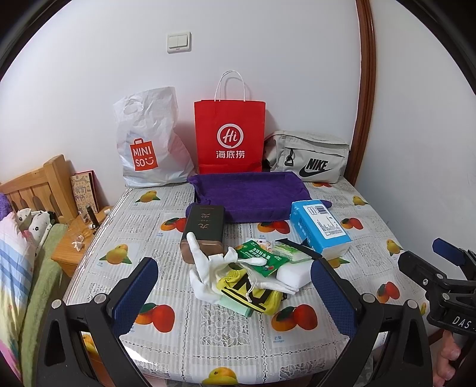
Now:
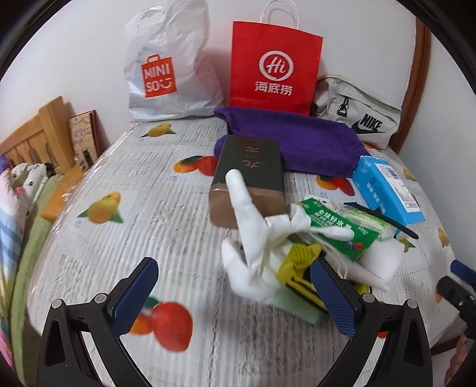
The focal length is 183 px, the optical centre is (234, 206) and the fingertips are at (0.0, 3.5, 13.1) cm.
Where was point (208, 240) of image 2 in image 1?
[183, 271]
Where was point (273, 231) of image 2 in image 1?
[213, 263]
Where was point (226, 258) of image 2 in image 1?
[191, 279]
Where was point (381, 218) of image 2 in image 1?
[297, 248]
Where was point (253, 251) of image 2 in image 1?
[202, 274]
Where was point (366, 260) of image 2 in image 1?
[278, 275]
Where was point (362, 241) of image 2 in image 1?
[275, 265]
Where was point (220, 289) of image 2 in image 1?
[190, 297]
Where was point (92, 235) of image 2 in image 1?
[111, 271]
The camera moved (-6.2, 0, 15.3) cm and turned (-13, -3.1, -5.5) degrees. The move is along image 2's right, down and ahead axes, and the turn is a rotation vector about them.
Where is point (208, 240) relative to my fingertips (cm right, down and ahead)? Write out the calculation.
Match in image 1: (183, 271)
Lens distortion: too large to triangulate
Depth ≈ 20.9 cm
Right of the camera = (x - centre x) × depth / focal length = (208 - 234) × 20.9 / 183 = -3.0 cm
Down from the camera = (y - centre y) × depth / focal length = (240 - 206) × 20.9 / 183 = 3.9 cm
From the fingertips = (right, down, depth) - fingertips = (-3.0, 3.9, 20.9) - (0.0, 3.5, 13.1) = (-3.0, 0.4, 7.8) cm
Between the fingers? no
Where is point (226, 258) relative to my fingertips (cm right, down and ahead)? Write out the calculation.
Match in image 1: (191, 279)
Lens distortion: too large to triangulate
Depth ≈ 17.6 cm
Right of the camera = (x - centre x) × depth / focal length = (226 - 234) × 17.6 / 183 = -0.8 cm
Down from the camera = (y - centre y) × depth / focal length = (258 - 206) × 17.6 / 183 = 5.0 cm
From the fingertips = (right, down, depth) - fingertips = (-0.8, 5.0, 17.6) - (0.0, 3.5, 13.1) = (-0.8, 1.5, 4.5) cm
Between the fingers? no
